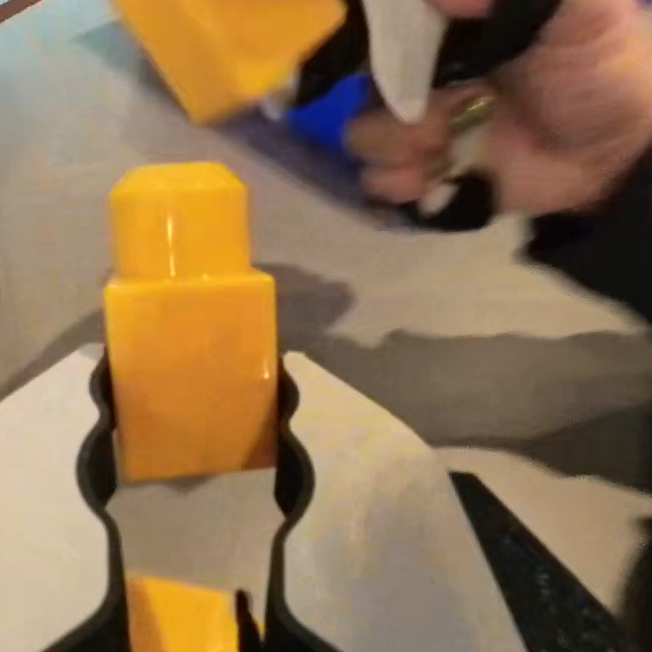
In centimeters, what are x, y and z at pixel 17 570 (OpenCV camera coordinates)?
(-3.8, 3.0, 6.7)

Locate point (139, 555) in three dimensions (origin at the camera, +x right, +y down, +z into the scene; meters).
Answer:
(-0.074, 0.091, 0.226)

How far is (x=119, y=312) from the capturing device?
0.352 ft

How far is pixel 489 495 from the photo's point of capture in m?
0.095

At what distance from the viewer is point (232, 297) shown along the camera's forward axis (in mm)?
112

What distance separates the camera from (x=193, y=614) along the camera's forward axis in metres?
0.188

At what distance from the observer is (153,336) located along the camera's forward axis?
0.358 ft

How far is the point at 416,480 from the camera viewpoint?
0.311ft

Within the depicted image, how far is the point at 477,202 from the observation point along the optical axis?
0.246 metres

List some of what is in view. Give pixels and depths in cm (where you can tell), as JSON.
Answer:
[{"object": "blue bin", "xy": [337, 115]}, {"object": "orange-yellow mega block", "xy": [188, 325], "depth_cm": 11.1}]

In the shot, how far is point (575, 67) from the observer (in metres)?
0.212
